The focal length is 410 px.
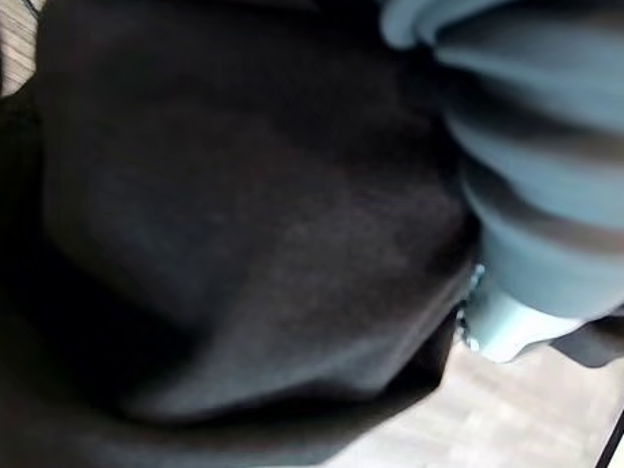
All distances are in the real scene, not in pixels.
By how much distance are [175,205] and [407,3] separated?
6.8 centimetres

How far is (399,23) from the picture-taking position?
0.224 feet

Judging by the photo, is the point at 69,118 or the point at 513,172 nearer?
the point at 513,172

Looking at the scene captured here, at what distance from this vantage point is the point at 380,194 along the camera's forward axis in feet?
0.310

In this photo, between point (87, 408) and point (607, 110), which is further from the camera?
point (87, 408)

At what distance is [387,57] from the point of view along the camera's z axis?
9.3cm

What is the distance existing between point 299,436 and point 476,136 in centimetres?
8.3

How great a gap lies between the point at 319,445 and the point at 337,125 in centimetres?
7.9

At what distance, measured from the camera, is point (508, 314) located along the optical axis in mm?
127

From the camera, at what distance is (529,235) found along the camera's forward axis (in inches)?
2.89

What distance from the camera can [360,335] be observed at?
0.099m

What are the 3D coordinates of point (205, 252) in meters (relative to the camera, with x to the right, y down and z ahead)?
(-0.025, 0.004, 0.101)

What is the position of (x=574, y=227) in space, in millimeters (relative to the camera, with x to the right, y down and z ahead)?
(48, -1, 70)

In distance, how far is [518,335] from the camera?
13.3 centimetres

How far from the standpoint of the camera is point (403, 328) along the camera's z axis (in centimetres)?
10.2

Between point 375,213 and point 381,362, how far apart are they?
0.122ft

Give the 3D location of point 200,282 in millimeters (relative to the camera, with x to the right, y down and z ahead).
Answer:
(-26, 12, 102)

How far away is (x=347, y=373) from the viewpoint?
0.100m

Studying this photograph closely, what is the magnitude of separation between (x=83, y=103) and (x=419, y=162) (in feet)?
0.278

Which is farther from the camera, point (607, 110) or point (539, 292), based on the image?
point (539, 292)

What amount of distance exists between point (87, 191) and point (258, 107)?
4.7 cm
